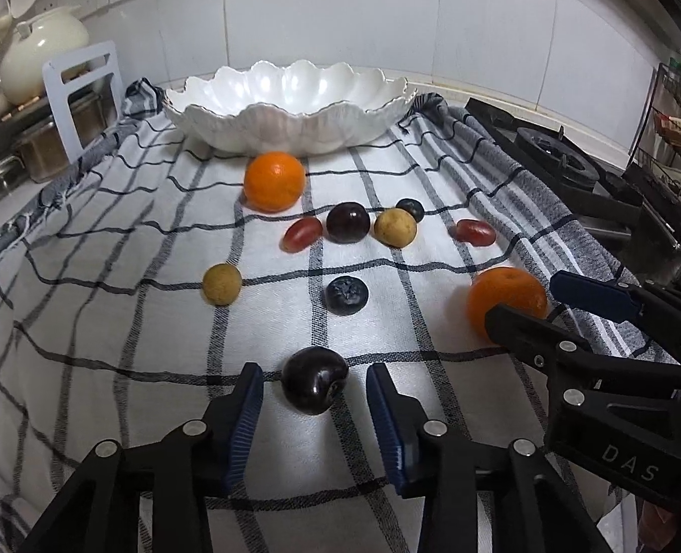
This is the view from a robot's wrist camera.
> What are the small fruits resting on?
A checked cloth
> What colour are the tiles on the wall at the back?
White
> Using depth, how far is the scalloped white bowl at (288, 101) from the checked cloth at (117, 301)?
~0.361 m
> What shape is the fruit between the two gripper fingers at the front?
It is roundish, with a dip in it.
